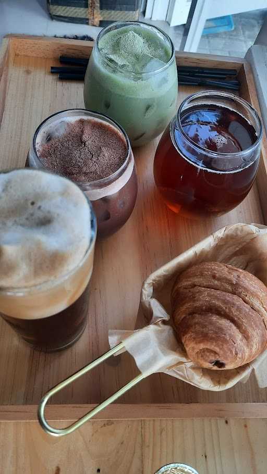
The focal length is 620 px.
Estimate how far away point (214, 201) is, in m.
0.510
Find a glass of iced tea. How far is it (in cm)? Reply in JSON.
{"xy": [208, 154], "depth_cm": 48.2}
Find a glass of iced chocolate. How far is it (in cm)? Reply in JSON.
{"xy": [89, 162], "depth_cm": 48.3}
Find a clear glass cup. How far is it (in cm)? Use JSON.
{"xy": [105, 189], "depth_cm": 46.9}
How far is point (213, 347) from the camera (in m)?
0.428
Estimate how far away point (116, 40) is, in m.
0.542
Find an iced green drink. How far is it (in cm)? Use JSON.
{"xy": [133, 79], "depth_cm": 51.6}
